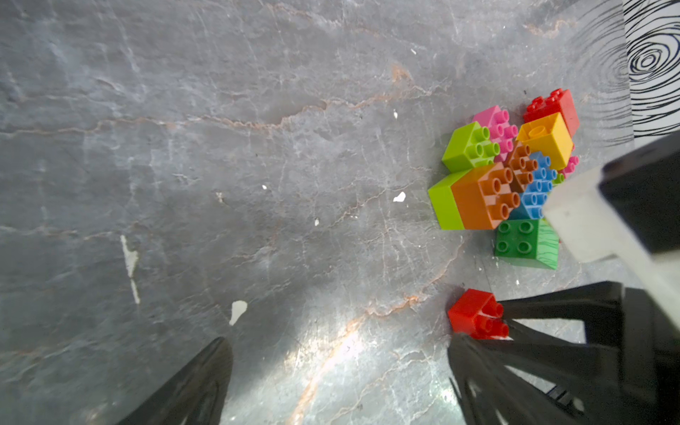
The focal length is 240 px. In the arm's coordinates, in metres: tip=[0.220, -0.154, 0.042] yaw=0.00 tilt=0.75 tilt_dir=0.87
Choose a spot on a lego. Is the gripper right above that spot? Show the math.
Lego: pixel (527, 241)
Where the gripper would land: (302, 320)
Offset right in the image ≈ 0.185 m
Offset up in the image ≈ 0.036 m
Image right, in the arm's axes = (cos(yaw), sin(yaw)) = (cos(0.00), sin(0.00)) = (1.000, 0.000)
Image up, in the arm's axes = (-sin(yaw), cos(yaw)) = (0.000, 1.000)
Move = offset right × image right + offset up × image up = 0.185 × (1.000, 0.000) + 0.036 × (0.000, 1.000) = (0.185, 0.036) m
New position = tip + move = (0.220, -0.154) + (0.185, 0.036) = (0.405, -0.118) m
Distance to move = √(0.185² + 0.036²) = 0.188 m
Lined up (within 0.02 m)? 0.188 ≥ 0.02, so no
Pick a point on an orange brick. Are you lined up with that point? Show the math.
Orange brick: pixel (485, 197)
Where the gripper would land: (302, 320)
Offset right in the image ≈ 0.102 m
Offset up in the image ≈ 0.063 m
Image right, in the arm's axes = (cos(yaw), sin(yaw)) = (cos(0.00), sin(0.00)) = (1.000, 0.000)
Image up, in the arm's axes = (-sin(yaw), cos(yaw)) = (0.000, 1.000)
Move = offset right × image right + offset up × image up = 0.102 × (1.000, 0.000) + 0.063 × (0.000, 1.000) = (0.102, 0.063) m
New position = tip + move = (0.220, -0.154) + (0.102, 0.063) = (0.322, -0.091) m
Distance to move = √(0.102² + 0.063²) = 0.120 m
Lined up (within 0.02 m)? 0.120 ≥ 0.02, so no
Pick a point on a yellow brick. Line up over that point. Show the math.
Yellow brick: pixel (544, 135)
Where the gripper would land: (302, 320)
Offset right in the image ≈ 0.235 m
Offset up in the image ≈ 0.131 m
Image right, in the arm's axes = (cos(yaw), sin(yaw)) = (cos(0.00), sin(0.00)) = (1.000, 0.000)
Image up, in the arm's axes = (-sin(yaw), cos(yaw)) = (0.000, 1.000)
Move = offset right × image right + offset up × image up = 0.235 × (1.000, 0.000) + 0.131 × (0.000, 1.000) = (0.235, 0.131) m
New position = tip + move = (0.220, -0.154) + (0.235, 0.131) = (0.455, -0.023) m
Distance to move = √(0.235² + 0.131²) = 0.269 m
Lined up before moving (within 0.02 m)? 0.269 ≥ 0.02, so no
